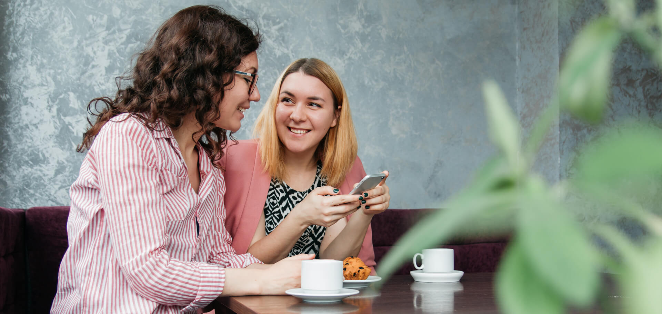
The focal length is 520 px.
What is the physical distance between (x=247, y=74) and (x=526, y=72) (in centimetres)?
211

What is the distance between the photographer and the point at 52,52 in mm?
2074

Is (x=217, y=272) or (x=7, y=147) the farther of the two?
(x=7, y=147)

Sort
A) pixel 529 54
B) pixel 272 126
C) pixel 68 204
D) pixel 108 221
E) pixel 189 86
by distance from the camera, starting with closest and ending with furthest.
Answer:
pixel 108 221 < pixel 189 86 < pixel 272 126 < pixel 68 204 < pixel 529 54

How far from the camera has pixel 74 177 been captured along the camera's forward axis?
7.07ft

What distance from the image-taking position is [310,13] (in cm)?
256

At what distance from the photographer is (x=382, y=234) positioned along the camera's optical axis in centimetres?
223

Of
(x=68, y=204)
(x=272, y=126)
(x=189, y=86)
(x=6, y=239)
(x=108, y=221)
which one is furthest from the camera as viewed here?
(x=68, y=204)

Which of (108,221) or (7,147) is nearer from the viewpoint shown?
(108,221)

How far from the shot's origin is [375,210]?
162cm

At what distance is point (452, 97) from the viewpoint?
9.43 feet

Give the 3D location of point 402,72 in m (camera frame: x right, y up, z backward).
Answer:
(0.38, 0.44, -2.76)

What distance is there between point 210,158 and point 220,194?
11 cm

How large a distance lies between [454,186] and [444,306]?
1.93 m

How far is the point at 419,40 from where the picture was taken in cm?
281

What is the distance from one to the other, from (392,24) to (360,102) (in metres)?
0.46

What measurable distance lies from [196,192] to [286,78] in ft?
2.05

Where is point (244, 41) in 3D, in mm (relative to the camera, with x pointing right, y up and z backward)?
(-229, 307, -1395)

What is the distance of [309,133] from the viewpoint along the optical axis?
1.81 m

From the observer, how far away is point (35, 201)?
2082 mm

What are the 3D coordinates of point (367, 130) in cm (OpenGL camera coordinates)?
(18, 13, -266)

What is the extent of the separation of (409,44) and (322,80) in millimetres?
1073

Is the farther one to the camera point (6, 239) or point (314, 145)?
point (314, 145)
